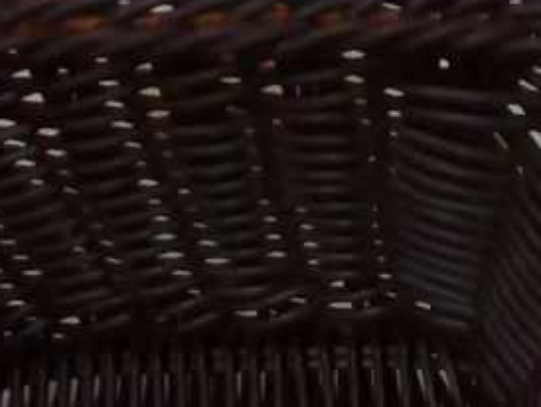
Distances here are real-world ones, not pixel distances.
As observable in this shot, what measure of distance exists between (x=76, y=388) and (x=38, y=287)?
0.096ft

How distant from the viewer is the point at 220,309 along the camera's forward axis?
0.32 metres

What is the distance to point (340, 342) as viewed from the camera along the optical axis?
0.32 meters

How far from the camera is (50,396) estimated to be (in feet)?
1.06

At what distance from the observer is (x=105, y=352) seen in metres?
0.33

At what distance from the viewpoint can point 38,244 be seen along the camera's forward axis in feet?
0.99

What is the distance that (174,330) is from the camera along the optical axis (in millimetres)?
326

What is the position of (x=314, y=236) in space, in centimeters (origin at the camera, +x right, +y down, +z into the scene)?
(1.1, 0.8, 30.0)

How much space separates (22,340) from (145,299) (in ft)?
0.12

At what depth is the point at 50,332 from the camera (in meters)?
0.33

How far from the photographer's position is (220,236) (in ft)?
0.98

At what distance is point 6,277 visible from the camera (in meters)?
0.32

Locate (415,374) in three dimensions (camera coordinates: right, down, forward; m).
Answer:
(0.039, 0.045, 0.318)

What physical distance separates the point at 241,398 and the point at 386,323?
0.141 feet

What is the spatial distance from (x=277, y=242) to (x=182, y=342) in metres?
0.04

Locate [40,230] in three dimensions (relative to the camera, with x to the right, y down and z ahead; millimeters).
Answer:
(-56, 6, 298)
